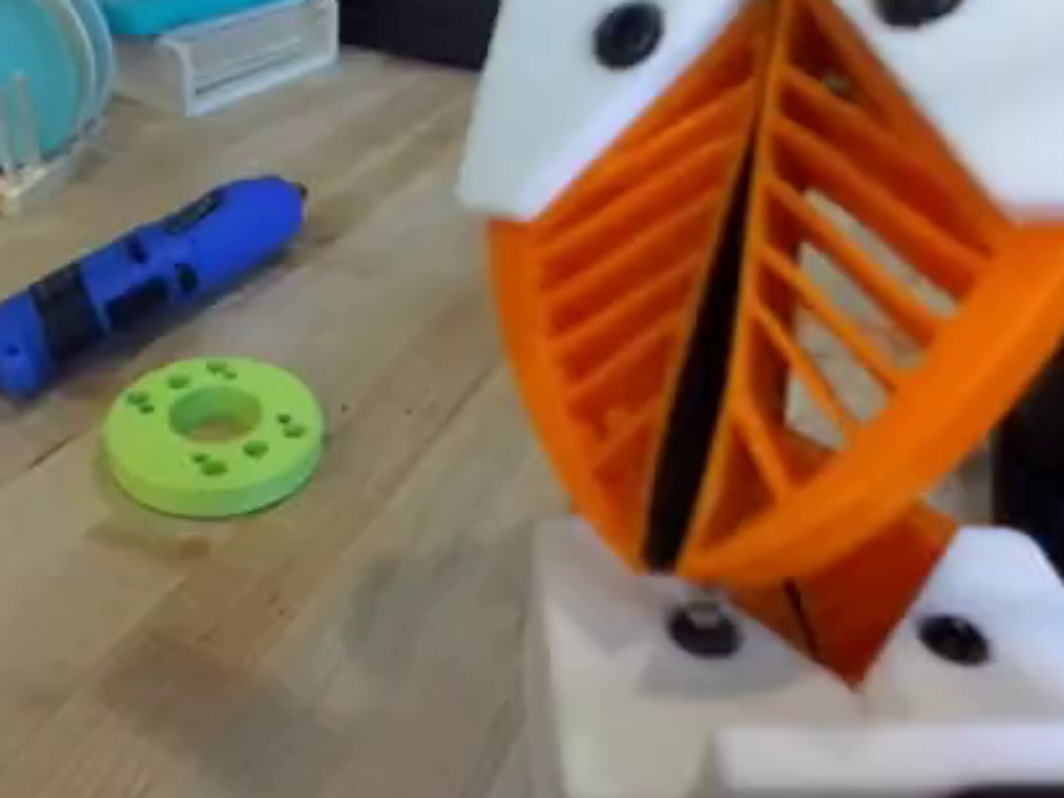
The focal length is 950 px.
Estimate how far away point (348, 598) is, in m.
0.356
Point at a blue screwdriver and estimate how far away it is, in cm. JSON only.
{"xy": [134, 288], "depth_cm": 44.9}
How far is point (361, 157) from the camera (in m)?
0.673
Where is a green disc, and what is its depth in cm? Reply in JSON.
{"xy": [217, 434], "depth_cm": 41.3}
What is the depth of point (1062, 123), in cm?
11.5
